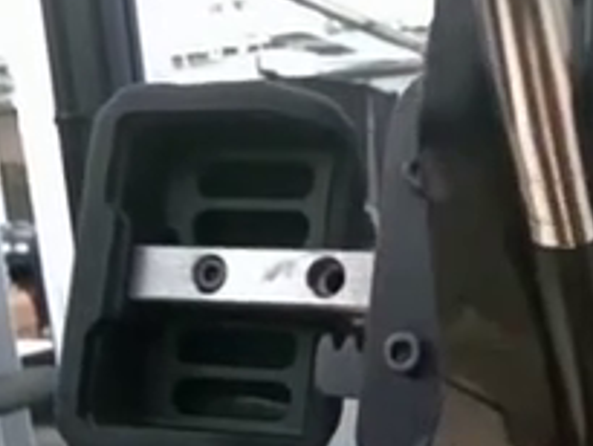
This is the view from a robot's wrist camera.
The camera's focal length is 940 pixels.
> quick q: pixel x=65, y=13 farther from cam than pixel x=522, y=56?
Yes
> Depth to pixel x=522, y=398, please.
9.7 centimetres
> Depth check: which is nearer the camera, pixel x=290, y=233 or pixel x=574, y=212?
Pixel x=574, y=212
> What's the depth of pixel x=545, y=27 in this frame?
7.8 centimetres
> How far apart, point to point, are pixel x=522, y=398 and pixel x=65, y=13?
44.2 centimetres
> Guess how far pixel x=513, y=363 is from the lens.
9.4 centimetres
